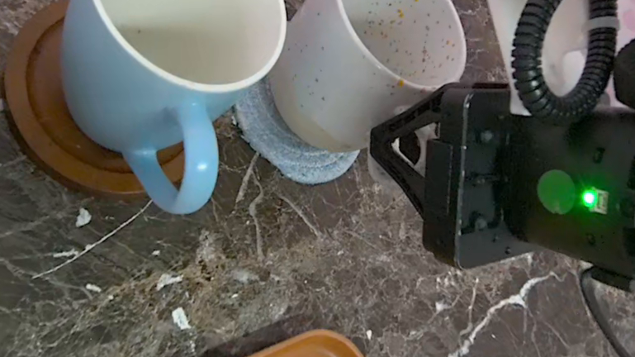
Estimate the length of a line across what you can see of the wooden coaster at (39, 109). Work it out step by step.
Real span ≈ 8.6 cm
Opposite edges: (24, 26), (91, 193)
Span in the image = √((91 − 24)² + (193 − 26)²) = 180 px
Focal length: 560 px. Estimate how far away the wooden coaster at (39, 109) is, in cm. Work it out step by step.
Distance from the camera = focal length × real span ÷ span in the image = 560 × 8.6 ÷ 180 = 26.8 cm
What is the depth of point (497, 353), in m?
0.41
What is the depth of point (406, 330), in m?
0.37
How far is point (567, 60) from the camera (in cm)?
22.0
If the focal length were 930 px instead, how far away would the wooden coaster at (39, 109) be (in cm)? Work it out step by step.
Distance from the camera = focal length × real span ÷ span in the image = 930 × 8.6 ÷ 180 = 44.4 cm
